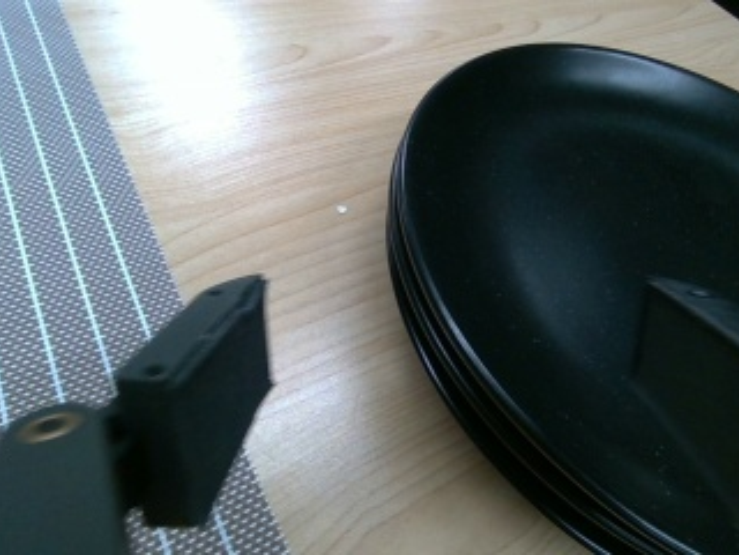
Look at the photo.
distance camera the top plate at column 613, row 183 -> 20.5 cm
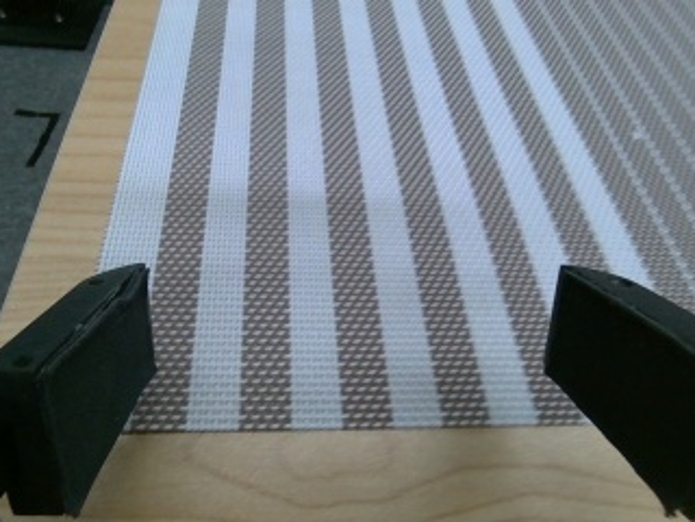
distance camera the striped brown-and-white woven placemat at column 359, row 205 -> 13.8 cm
